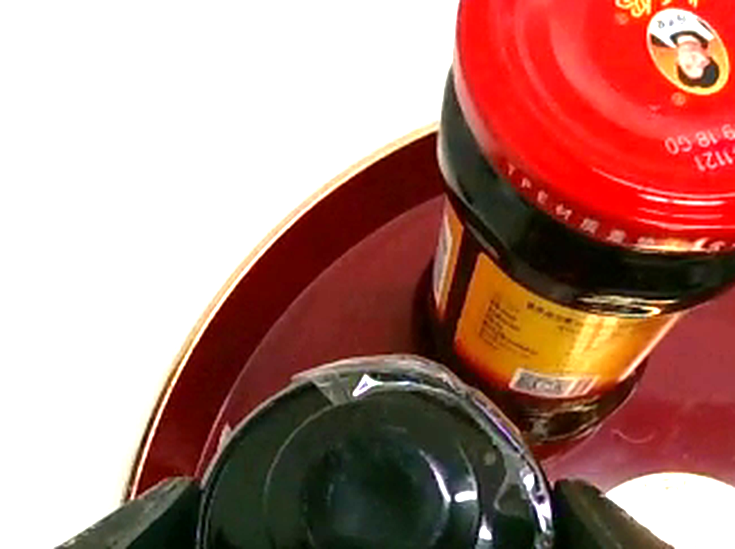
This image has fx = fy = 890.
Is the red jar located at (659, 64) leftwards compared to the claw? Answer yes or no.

no

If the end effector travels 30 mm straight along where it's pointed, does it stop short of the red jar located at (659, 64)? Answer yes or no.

yes

